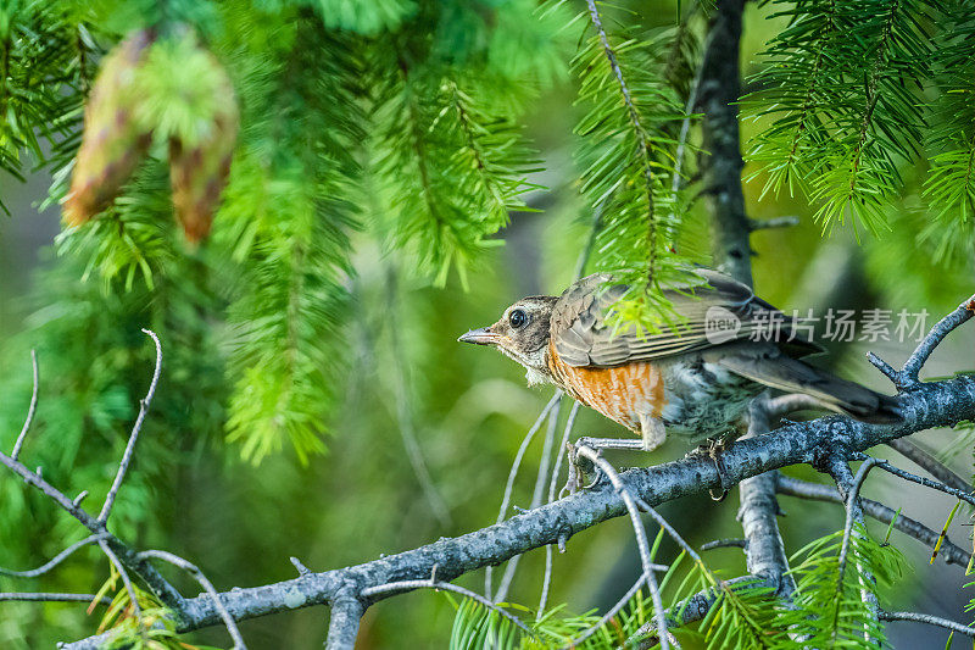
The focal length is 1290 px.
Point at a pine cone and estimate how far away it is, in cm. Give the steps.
Pixel: (110, 133)
Opposite edges: (85, 221), (139, 31)
Span in pixels = √((139 - 85)² + (221 - 31)²) = 198 px
Physical span ≈ 7.4 cm
Depth = focal length × physical span / span in pixels = 1290 × 7.4 / 198 = 48.2 cm
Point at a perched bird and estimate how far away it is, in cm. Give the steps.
Pixel: (673, 360)
Opposite edges: (464, 334), (896, 404)
Span in pixels = √((896 - 464)² + (404 - 334)²) = 438 px
Physical span ≈ 21.9 cm
Depth = focal length × physical span / span in pixels = 1290 × 21.9 / 438 = 64.5 cm
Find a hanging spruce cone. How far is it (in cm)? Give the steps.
Pixel: (204, 165)
Opposite edges: (187, 238), (226, 72)
Span in pixels = √((226 - 187)² + (238 - 72)²) = 171 px
Physical span ≈ 6.5 cm
Depth = focal length × physical span / span in pixels = 1290 × 6.5 / 171 = 49.0 cm
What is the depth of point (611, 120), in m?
0.53
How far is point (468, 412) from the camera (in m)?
0.91
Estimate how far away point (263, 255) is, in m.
0.59
